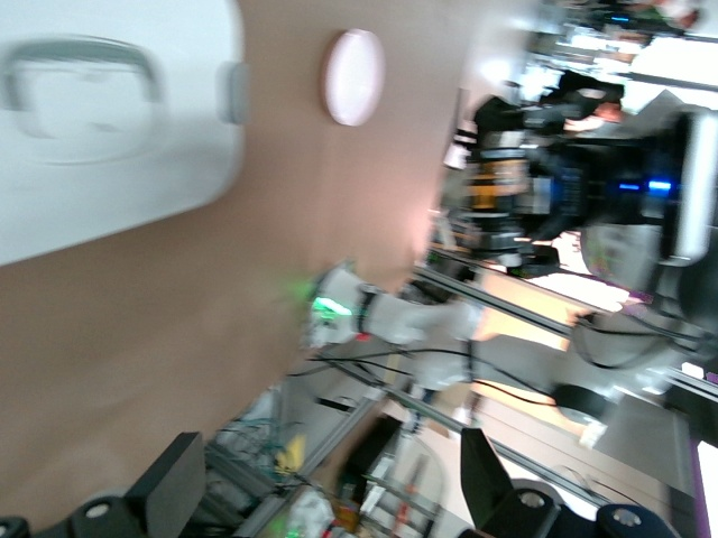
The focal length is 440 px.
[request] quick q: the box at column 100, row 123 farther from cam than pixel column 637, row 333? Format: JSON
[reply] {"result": false}
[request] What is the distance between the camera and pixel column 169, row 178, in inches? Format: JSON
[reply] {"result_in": 17.6}
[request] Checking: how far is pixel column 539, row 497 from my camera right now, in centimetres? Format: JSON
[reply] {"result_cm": 10.4}
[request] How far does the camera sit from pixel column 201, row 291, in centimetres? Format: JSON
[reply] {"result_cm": 75.6}
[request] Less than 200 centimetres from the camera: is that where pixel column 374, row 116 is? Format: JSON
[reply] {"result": true}
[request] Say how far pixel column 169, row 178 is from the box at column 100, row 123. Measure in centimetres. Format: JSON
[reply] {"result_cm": 8.8}
